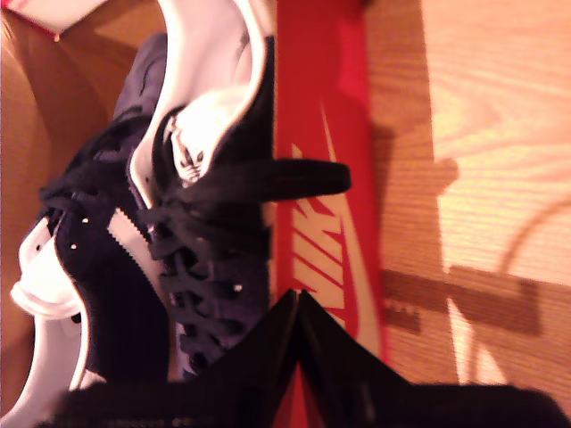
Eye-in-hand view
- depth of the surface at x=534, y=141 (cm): 16.7
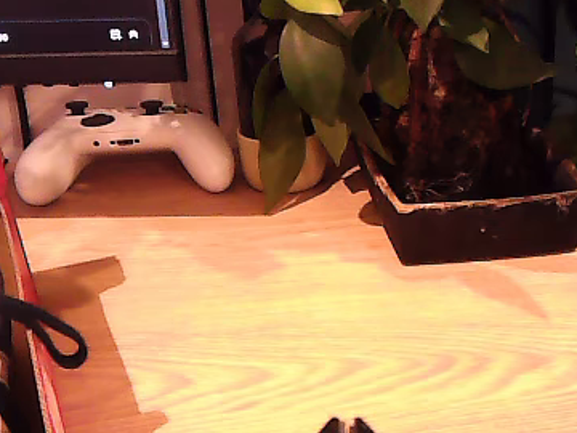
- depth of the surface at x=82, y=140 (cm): 56.5
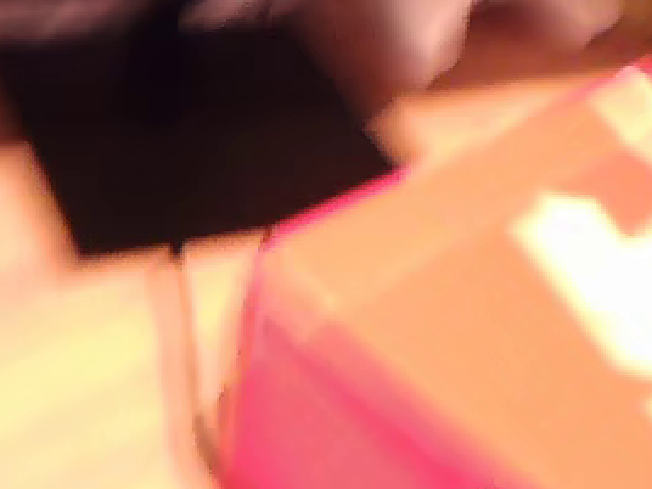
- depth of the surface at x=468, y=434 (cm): 29.8
